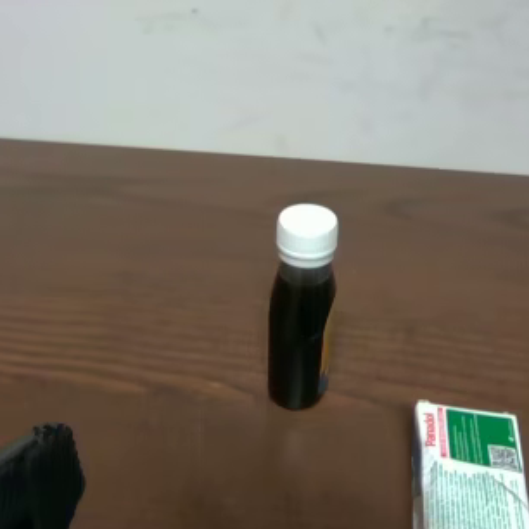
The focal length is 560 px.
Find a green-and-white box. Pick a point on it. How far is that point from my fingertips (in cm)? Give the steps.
Where the fingertips would meet: at (327, 448), depth ≈ 9.5 cm
Green-and-white box: at (471, 478), depth ≈ 24.8 cm
Ahead = object depth − fingertip depth = 24.8 − 9.5 = 15.3 cm
Right of the fingertips ≈ 6.2 cm
Down from the fingertips ≈ 6.7 cm
Total distance = √(ahead² + right² + down²) = √(15.3² + 6.2² + 6.7²) = 17.8 cm
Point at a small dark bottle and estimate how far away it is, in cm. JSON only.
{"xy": [301, 312], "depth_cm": 28.3}
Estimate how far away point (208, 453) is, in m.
0.290
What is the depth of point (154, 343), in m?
0.359
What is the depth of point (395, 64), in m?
0.565
